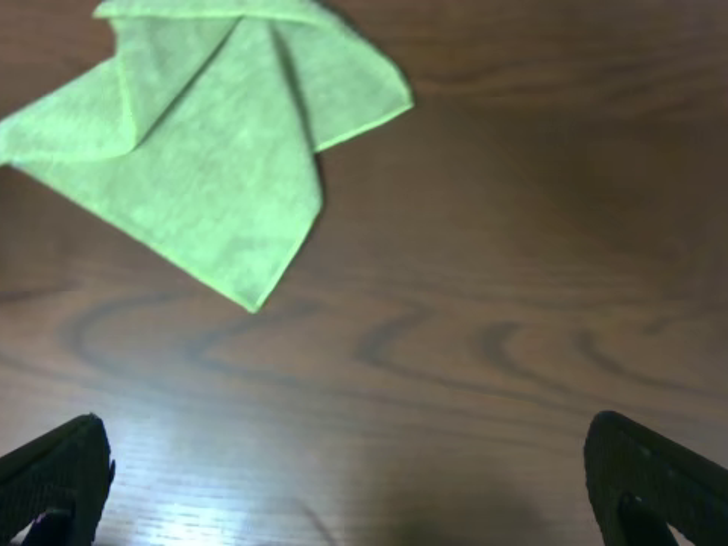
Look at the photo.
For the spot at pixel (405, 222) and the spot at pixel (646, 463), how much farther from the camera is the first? 32.3cm
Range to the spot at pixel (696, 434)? 39.6cm
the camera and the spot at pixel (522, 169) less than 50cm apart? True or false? true
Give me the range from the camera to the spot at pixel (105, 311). 38.3cm
